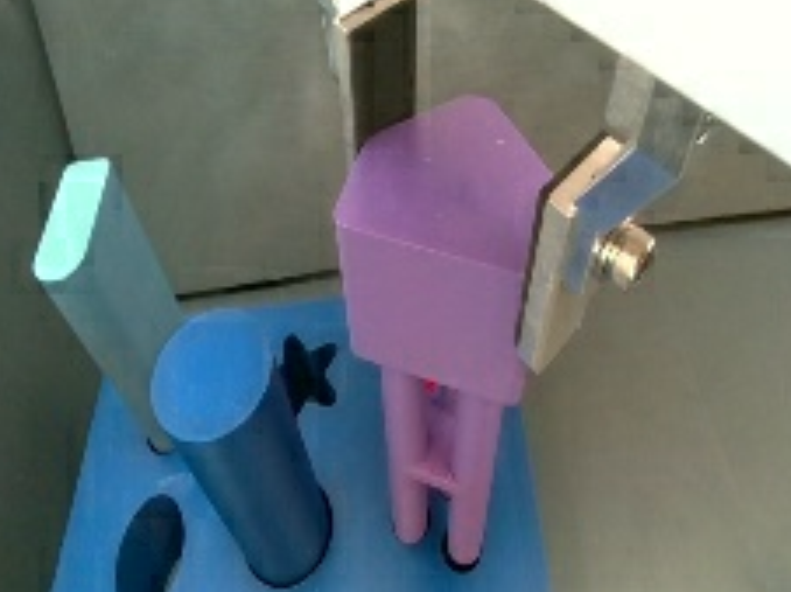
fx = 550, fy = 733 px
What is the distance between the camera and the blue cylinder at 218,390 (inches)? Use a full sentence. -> The camera is separated from the blue cylinder at 218,390 by 7 inches.
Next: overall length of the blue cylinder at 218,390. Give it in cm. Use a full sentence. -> Along its longest axis, the blue cylinder at 218,390 measures 11 centimetres.
